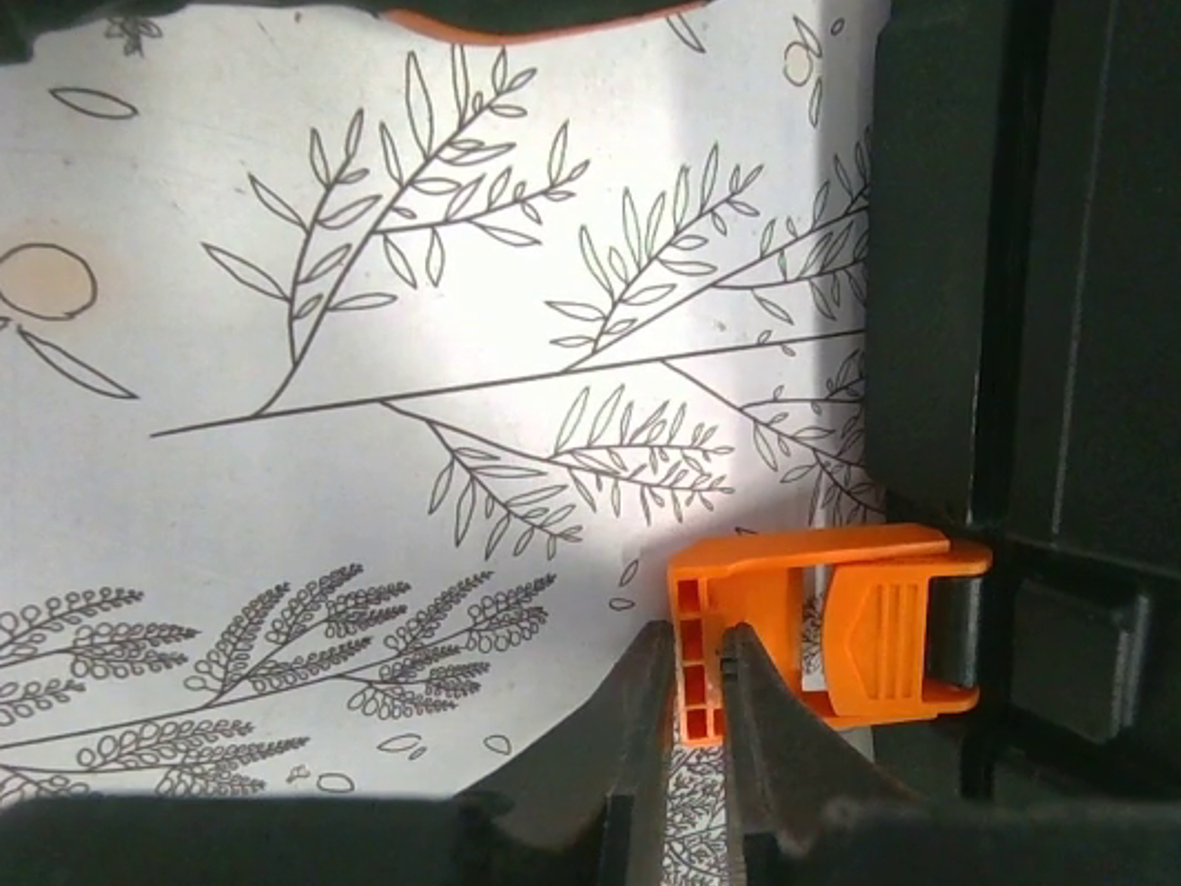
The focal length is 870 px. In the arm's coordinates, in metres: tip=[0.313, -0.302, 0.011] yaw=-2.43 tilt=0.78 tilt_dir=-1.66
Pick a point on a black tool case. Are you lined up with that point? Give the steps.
Black tool case: at (1144, 379)
Going straight down, the gripper lands at: (678, 632)
Gap right in the image ≈ 0.035 m
Gap up in the image ≈ 0.050 m
Image right, in the arm's axes = (cos(yaw), sin(yaw)) = (cos(-2.43), sin(-2.43)) = (-0.757, -0.653)
Image up, in the arm's axes = (-sin(yaw), cos(yaw)) = (0.653, -0.757)
Move = gap right × image right + gap up × image up = 0.035 × (-0.757, -0.653) + 0.050 × (0.653, -0.757) = (0.006, -0.061) m
Target = tip + move = (0.313, -0.302) + (0.006, -0.061) = (0.319, -0.363) m
Length of the move = √(0.006² + (-0.061)²) = 0.061 m
Lined up (within 0.02 m)? 0.061 ≥ 0.02, so no
